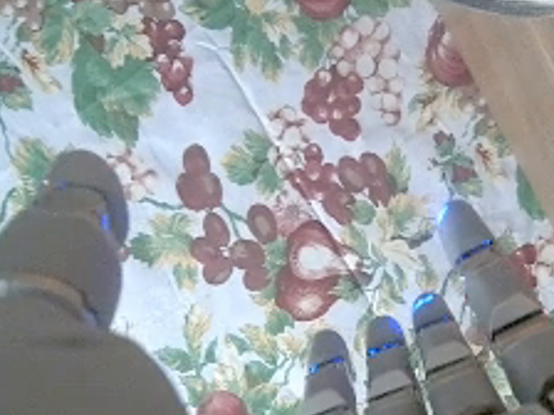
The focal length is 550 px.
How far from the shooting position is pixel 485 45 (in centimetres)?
45.6

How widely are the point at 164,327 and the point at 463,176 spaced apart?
0.318 m

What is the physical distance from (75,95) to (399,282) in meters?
0.335

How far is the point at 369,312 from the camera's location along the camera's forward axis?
20.92 inches

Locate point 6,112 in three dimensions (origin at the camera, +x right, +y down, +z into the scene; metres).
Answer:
(-0.235, -0.072, 0.567)

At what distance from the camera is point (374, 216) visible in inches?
20.93

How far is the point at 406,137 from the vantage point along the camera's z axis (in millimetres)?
530

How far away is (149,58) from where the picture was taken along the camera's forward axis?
1.814ft

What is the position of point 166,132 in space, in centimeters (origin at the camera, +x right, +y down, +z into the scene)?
(-9.5, -5.9, 55.1)

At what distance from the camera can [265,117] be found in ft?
1.777

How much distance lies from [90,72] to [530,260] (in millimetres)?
443

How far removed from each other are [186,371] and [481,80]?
14.79 inches

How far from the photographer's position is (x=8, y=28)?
56.7cm

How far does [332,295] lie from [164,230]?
6.59 inches

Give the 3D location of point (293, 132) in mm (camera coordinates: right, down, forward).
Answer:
(19, -61, 539)

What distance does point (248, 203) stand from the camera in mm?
543

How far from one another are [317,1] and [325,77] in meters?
0.061

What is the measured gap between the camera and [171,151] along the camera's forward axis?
1.805 feet
